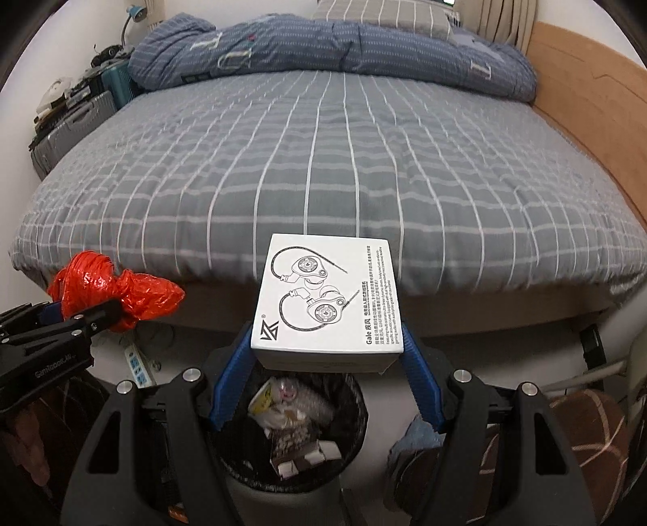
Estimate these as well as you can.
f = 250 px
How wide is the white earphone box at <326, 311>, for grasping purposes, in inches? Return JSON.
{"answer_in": 2.6}
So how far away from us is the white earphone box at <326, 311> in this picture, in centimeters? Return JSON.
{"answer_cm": 11.2}
